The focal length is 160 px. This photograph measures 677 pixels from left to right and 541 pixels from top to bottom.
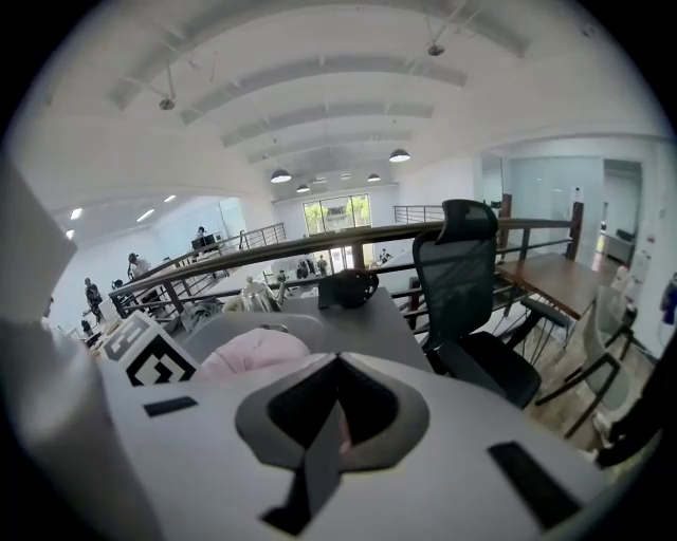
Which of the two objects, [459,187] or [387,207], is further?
[387,207]

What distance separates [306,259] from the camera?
7.272m

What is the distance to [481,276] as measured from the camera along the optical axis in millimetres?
579

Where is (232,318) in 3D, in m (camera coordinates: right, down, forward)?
(-0.215, 0.093, 0.274)

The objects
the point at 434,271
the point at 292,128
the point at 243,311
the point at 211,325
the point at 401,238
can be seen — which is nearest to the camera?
the point at 211,325

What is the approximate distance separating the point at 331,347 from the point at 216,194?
4222mm

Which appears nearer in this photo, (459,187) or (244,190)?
(459,187)

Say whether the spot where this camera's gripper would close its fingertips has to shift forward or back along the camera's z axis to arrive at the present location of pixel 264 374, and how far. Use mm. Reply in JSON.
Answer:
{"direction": "back", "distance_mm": 39}

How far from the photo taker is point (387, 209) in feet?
20.888

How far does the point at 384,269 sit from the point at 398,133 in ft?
16.812

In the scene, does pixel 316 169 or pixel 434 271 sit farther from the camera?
pixel 316 169

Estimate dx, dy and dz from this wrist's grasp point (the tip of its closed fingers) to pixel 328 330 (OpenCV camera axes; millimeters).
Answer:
(-34, 148, 423)

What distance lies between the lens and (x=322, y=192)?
6.018 m

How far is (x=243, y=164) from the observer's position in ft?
11.824

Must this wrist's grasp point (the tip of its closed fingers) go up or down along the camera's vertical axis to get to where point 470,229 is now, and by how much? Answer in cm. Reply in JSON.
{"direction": "up", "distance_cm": 22.2}

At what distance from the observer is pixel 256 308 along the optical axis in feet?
1.677

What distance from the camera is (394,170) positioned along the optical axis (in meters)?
5.587

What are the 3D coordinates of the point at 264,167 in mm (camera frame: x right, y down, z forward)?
(-2492, -3464, 4426)

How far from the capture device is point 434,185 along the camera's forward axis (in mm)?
3939

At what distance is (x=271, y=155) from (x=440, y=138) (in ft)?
15.409

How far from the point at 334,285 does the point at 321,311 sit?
0.403 feet

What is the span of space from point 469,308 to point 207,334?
3.006 ft

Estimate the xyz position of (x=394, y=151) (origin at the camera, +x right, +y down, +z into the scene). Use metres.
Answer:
(1.270, -2.852, 3.134)

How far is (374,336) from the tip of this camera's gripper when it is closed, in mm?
413

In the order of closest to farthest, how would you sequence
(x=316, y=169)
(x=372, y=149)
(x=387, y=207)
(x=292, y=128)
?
(x=292, y=128), (x=372, y=149), (x=316, y=169), (x=387, y=207)

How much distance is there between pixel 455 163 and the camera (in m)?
2.887

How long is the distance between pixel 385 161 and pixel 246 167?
4.892 metres
